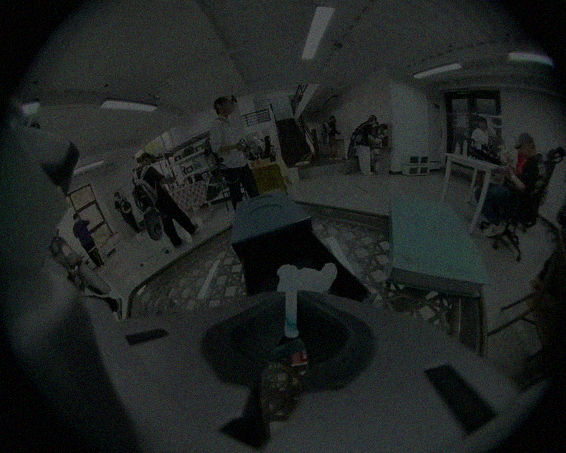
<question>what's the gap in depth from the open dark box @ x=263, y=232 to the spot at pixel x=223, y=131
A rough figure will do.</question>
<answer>1.0 m</answer>
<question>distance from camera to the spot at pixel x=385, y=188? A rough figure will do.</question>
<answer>2.2 m</answer>
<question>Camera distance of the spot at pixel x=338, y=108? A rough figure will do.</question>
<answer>3.9 m</answer>
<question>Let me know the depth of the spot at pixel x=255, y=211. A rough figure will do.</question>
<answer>0.3 m</answer>
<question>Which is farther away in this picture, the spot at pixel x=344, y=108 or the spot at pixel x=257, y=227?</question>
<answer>the spot at pixel x=344, y=108</answer>
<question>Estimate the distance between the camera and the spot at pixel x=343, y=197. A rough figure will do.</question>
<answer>2.1 m</answer>
